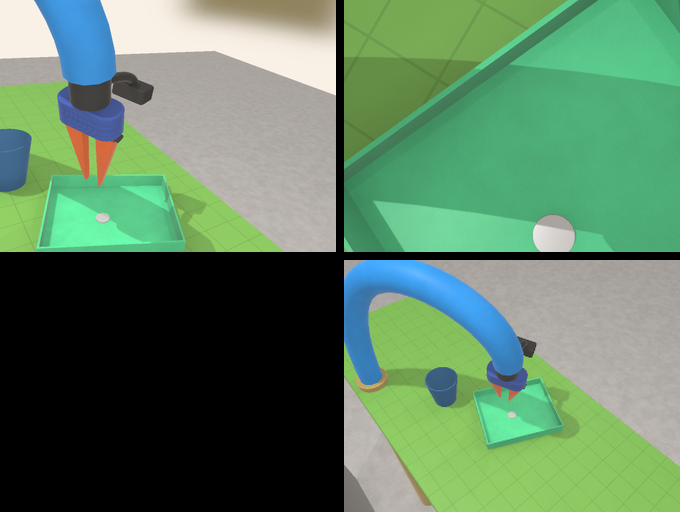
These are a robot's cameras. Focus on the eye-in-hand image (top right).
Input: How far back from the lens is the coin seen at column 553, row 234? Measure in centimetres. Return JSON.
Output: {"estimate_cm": 19.4}
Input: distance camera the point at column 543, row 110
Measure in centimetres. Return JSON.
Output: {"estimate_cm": 19.8}
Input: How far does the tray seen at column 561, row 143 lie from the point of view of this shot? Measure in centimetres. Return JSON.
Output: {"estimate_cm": 19.6}
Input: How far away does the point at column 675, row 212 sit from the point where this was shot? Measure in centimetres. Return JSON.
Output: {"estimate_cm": 18.7}
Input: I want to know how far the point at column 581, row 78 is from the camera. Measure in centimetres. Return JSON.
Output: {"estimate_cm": 19.5}
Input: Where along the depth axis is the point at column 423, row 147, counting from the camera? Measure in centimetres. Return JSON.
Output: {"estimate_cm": 20.7}
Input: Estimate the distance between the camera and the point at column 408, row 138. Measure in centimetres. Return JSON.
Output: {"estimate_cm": 20.9}
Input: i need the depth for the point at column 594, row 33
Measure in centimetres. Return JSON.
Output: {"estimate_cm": 19.4}
